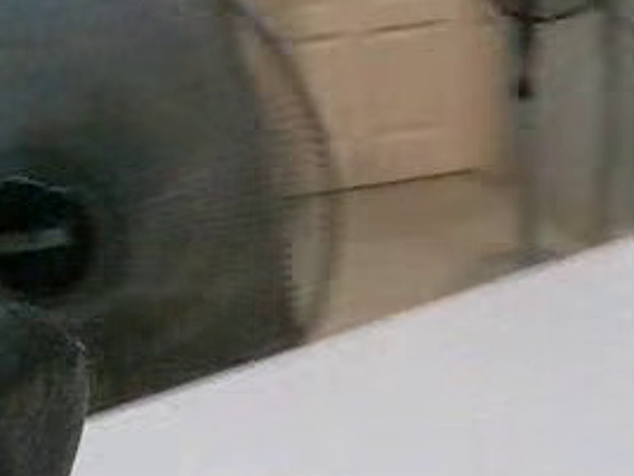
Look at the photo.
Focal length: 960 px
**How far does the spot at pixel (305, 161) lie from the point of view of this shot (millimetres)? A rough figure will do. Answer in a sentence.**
The distance between the lens and the spot at pixel (305, 161) is 741 millimetres.

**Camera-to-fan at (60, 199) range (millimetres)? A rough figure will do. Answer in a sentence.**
The z-distance from the camera to the fan at (60, 199) is 721 millimetres.

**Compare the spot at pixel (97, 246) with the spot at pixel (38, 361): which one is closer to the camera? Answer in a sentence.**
Looking at the spot at pixel (97, 246) and the spot at pixel (38, 361), the camera sits closer to the spot at pixel (38, 361).

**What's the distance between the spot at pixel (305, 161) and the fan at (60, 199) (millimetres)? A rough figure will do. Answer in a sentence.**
The direct distance between the spot at pixel (305, 161) and the fan at (60, 199) works out to 187 millimetres.

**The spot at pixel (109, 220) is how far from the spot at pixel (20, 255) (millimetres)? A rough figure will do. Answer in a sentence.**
The distance separating the spot at pixel (20, 255) and the spot at pixel (109, 220) is roughly 76 millimetres.

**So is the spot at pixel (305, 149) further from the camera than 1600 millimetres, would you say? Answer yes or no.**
No.

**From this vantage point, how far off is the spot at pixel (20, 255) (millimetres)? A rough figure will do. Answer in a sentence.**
The range from the camera to the spot at pixel (20, 255) is 732 millimetres.

